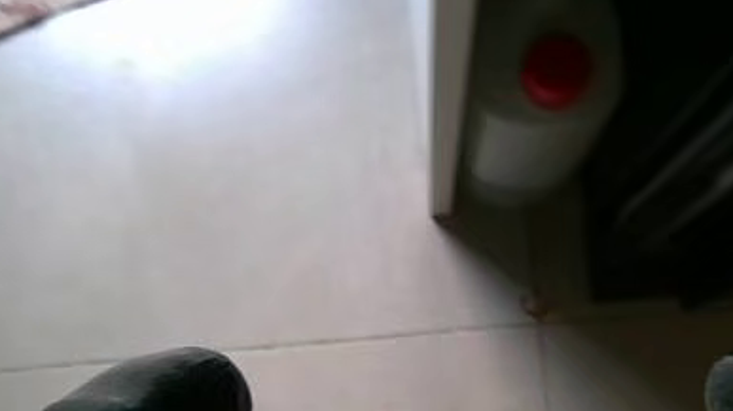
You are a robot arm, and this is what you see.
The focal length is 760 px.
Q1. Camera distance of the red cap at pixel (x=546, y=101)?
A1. Around 47.3 cm

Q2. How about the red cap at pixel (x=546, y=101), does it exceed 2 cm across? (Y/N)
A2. Y

